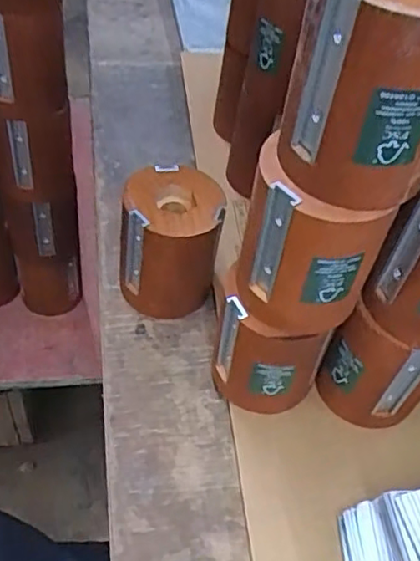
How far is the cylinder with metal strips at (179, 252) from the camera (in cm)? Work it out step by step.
Edges: (173, 165), (173, 318)
True span: about 12.4 cm
Span in the image = 318 - 165 = 153 px
Focal length: about 620 px
Depth = focal length * true span / span in the image = 620 * 12.4 / 153 = 50.2 cm
